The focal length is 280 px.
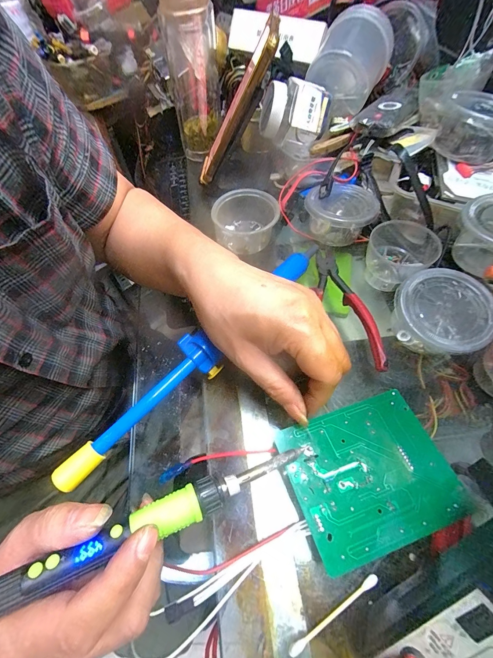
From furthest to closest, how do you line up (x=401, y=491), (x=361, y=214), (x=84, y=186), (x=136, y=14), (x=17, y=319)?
(x=136, y=14) > (x=361, y=214) > (x=84, y=186) > (x=17, y=319) > (x=401, y=491)

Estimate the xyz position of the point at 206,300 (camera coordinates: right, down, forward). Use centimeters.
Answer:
(-3.1, -1.9, 20.4)

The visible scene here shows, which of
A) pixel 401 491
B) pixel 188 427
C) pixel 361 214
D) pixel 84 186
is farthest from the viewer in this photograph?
pixel 188 427

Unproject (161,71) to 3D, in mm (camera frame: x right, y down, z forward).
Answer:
(-155, -455, 512)

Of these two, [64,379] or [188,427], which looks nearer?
[64,379]

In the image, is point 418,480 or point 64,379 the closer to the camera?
point 418,480

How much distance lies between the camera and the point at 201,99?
16.09 inches

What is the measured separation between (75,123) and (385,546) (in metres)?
0.420

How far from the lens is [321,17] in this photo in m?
0.370

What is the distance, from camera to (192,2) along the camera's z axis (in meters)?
0.322

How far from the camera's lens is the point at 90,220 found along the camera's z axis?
0.976ft

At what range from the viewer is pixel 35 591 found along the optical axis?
5.15 inches

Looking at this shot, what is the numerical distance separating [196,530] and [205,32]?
23.33 inches

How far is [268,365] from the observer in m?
0.203

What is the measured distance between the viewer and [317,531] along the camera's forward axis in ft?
0.594

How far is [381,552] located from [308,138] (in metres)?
0.408

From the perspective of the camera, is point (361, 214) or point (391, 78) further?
point (391, 78)

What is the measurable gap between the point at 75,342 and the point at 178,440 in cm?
17.0

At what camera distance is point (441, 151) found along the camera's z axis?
317mm

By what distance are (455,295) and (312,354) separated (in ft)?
0.540

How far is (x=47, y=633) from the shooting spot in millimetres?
116

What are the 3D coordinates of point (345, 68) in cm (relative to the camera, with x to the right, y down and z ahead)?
(11.3, -29.8, 34.4)

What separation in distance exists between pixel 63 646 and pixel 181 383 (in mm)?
275
